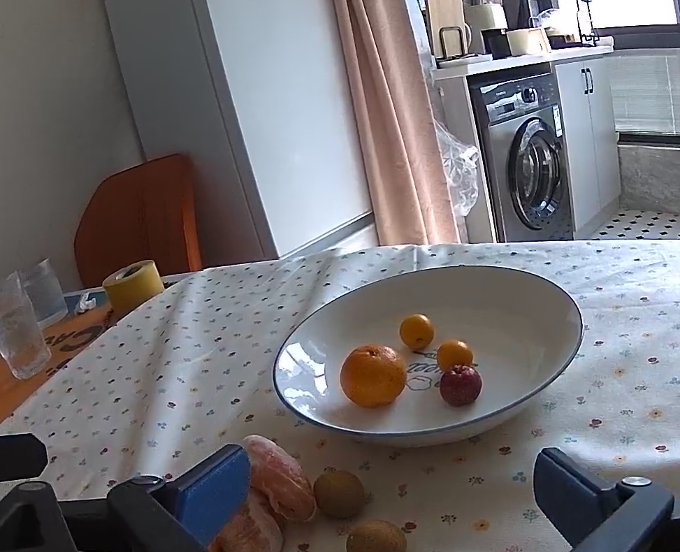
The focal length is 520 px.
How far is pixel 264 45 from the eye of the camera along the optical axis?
1102 mm

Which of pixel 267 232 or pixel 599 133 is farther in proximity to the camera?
pixel 599 133

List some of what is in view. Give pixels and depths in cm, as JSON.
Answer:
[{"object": "bowl", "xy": [516, 314], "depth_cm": 36.3}, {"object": "peeled citrus", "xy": [281, 485], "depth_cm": 24.7}]

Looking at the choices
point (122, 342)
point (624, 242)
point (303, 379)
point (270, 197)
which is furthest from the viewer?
point (270, 197)

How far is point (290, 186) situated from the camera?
3.933 feet

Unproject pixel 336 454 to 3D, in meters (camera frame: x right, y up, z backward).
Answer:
(-0.003, -0.107, -0.302)

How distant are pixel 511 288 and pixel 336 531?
0.732 ft

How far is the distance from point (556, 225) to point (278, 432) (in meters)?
1.942

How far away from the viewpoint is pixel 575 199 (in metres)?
2.145

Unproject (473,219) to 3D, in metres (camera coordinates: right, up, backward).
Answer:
(0.427, 0.186, -1.644)

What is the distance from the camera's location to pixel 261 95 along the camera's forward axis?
111.7 centimetres

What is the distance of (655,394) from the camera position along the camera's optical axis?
0.265 m

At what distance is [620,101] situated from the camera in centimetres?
242.0

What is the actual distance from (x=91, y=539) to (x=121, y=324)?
55.7 centimetres

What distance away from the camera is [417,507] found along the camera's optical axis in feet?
0.808

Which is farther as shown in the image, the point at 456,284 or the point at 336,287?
the point at 336,287

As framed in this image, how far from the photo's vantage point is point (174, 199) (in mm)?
1219

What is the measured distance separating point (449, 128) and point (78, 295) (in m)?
1.275
